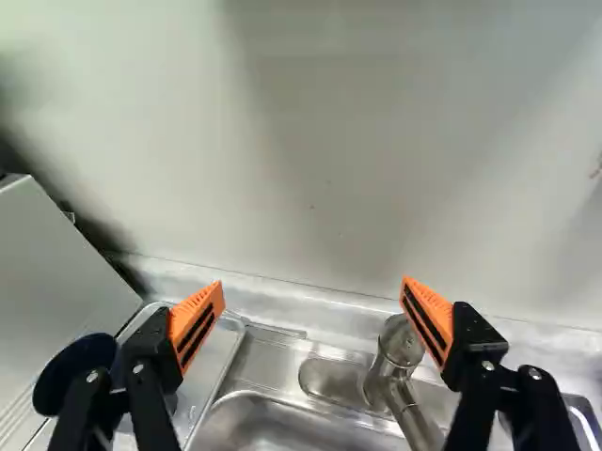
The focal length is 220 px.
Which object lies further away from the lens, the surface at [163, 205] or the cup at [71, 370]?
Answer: The surface at [163, 205], by depth.
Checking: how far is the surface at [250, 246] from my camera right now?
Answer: The depth is 37.2 centimeters.
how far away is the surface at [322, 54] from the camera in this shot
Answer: Roughly 18.6 centimeters from the viewpoint.
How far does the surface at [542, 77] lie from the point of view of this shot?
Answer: 16.1 centimeters or so.
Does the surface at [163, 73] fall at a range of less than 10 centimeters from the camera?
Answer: No.
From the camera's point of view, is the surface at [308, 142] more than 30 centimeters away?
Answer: No.
